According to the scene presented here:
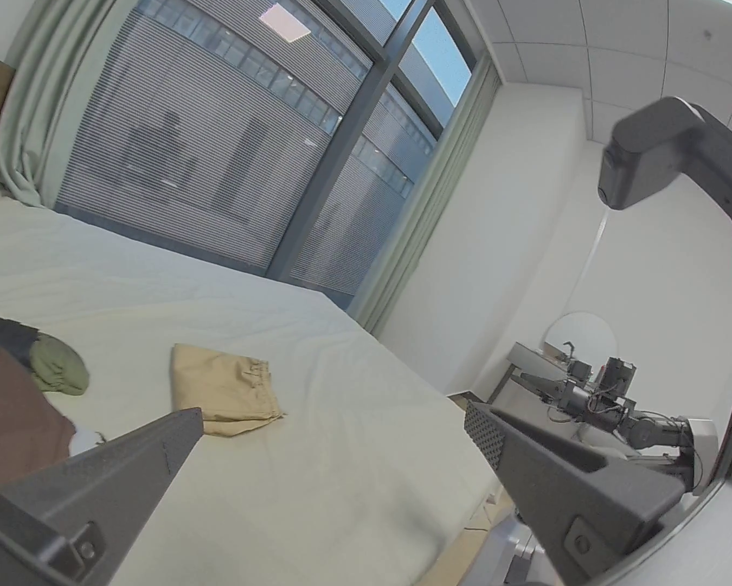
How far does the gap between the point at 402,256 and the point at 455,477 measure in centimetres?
171.1

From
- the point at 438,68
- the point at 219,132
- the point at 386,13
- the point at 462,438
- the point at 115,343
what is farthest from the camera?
the point at 438,68

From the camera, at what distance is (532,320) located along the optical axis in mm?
2403

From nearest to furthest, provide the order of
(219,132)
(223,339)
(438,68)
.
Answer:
(223,339)
(219,132)
(438,68)

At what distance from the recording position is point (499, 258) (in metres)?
2.07

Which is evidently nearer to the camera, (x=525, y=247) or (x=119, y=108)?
(x=119, y=108)

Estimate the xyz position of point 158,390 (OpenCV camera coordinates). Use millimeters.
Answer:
(-405, 205, 455)

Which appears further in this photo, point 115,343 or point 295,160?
point 295,160

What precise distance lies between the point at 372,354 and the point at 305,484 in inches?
34.84

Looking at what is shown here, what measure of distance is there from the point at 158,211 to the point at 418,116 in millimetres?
1963

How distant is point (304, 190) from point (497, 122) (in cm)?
185.4

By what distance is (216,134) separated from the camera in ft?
3.75

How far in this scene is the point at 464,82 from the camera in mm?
2157

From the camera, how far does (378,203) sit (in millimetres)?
2073

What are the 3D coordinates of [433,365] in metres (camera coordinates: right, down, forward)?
(0.544, 0.583, 2.225)

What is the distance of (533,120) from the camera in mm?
1980

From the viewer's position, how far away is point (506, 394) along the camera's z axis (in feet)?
7.79

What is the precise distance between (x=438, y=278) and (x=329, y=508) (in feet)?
6.62

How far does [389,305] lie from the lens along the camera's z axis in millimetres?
2374

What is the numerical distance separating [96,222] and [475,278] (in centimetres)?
243.6

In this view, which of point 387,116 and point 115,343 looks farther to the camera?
point 387,116

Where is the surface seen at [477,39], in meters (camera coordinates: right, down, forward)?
(1.039, -2.114, 1.789)

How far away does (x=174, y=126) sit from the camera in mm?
982
